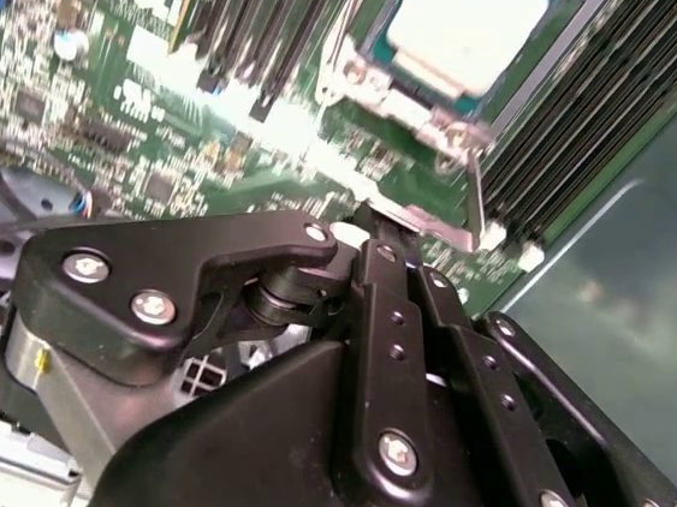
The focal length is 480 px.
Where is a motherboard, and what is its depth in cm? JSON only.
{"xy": [464, 102], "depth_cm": 17.8}
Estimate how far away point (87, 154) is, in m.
0.202
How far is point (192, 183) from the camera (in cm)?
20.7
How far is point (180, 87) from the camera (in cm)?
18.5
